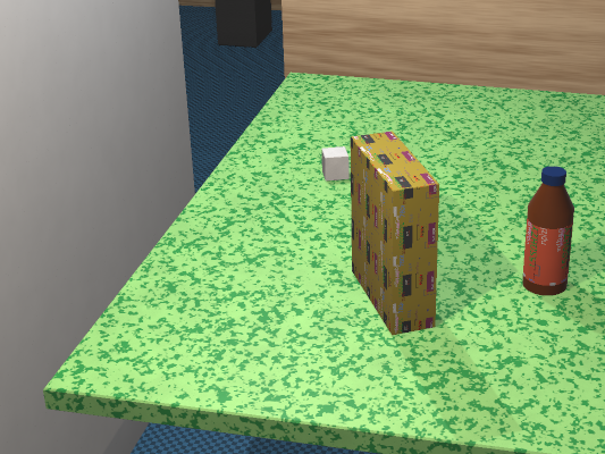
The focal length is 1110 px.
Determine whether the spot at pixel <418, 216> or the block at <335, 164> is closer to the camera.
Answer: The spot at pixel <418, 216>
So how far away from us is the spot at pixel <528, 285> in this picture in meters? A rough figure will do.
Answer: Roughly 1.4 m
camera to the spot at pixel <406, 206> distance pls
Give it in meters. A rough figure will do.
Answer: Roughly 1.2 m
How far is the spot at pixel <504, 82> beyond the spot at pixel <413, 279> as seen from the camera in meters? A rough figure will do.
Answer: Roughly 0.7 m
the depth at the spot at pixel <576, 257> in meters? A rough figure will do.
Answer: Roughly 1.5 m
